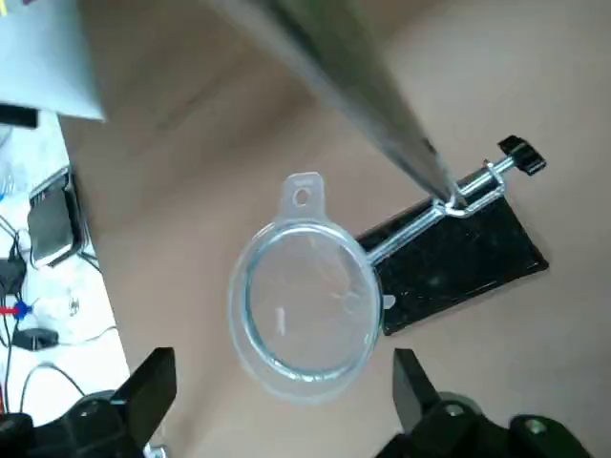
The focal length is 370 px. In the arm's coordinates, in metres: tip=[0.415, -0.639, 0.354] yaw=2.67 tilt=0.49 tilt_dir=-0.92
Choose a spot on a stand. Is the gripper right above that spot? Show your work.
Stand: at (469, 262)
Going straight down, the gripper lands at: (425, 293)
Gap right in the image ≈ 0.051 m
Gap up in the image ≈ 0.038 m
Image right, in the arm's axes = (cos(yaw), sin(yaw)) = (cos(2.67), sin(2.67)) = (-0.891, 0.454)
Image up, in the arm's axes = (-sin(yaw), cos(yaw)) = (-0.454, -0.891)
Move = gap right · image right + gap up · image up = 0.051 · (-0.891, 0.454) + 0.038 · (-0.454, -0.891) = (-0.063, -0.011) m
Target = tip + move = (0.415, -0.639) + (-0.063, -0.011) = (0.352, -0.650) m
Distance to move = √((-0.063)² + (-0.011)²) = 0.064 m
Lined up (within 0.02 m)? 0.064 ≥ 0.02, so no
